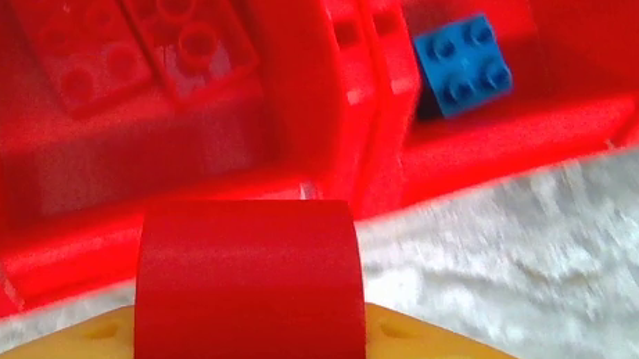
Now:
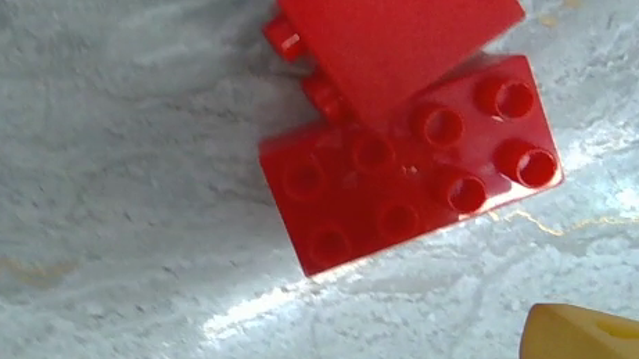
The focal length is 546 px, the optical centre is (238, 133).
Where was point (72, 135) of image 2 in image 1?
out of view
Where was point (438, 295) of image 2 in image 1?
out of view
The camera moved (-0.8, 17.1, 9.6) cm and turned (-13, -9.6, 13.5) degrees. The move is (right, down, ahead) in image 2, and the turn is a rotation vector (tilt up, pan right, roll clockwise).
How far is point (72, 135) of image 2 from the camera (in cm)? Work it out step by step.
In image 1: out of view, so can't triangulate
Estimated depth ≈ 14.1 cm
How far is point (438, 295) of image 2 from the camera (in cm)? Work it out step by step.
In image 1: out of view, so can't triangulate
Estimated depth ≈ 14.7 cm
